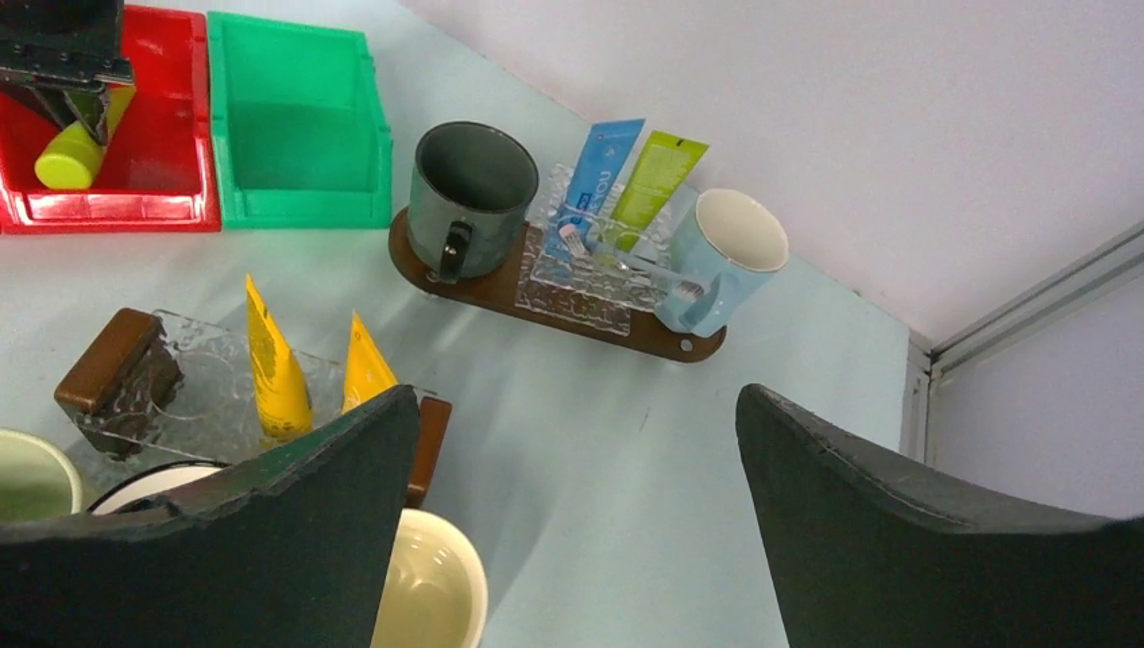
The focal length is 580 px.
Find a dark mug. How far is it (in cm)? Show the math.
Location: (474, 168)
Edge pixels: (462, 277), (482, 124)
Size in pixels = √((482 - 462)² + (277 - 124)²) = 154 px
Actual size ≈ 11.6 cm
Depth = focal length · actual size / size in pixels = 580 · 11.6 / 154 = 43.7 cm
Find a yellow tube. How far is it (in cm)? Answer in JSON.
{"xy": [283, 404], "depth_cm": 29.4}
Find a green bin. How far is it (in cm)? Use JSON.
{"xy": [300, 128], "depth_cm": 51.8}
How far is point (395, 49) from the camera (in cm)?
62.1
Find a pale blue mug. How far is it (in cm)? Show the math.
Location: (725, 219)
Edge pixels: (656, 315), (764, 208)
Size in pixels = √((764 - 656)² + (315 - 208)²) = 152 px
Actual size ≈ 12.2 cm
Depth = focal length · actual size / size in pixels = 580 · 12.2 / 152 = 46.6 cm
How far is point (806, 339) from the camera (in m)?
0.58
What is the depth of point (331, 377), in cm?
40.6
